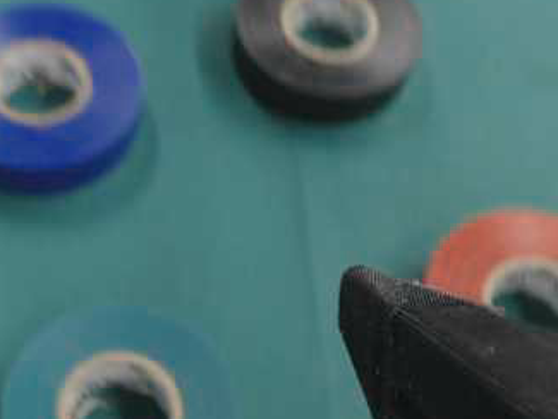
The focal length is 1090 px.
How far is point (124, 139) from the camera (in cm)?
38.4
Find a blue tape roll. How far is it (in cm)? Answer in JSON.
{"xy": [19, 148], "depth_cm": 37.3}
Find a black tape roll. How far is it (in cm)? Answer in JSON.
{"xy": [328, 31], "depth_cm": 43.0}
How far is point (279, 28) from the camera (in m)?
0.406
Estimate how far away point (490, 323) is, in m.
0.127
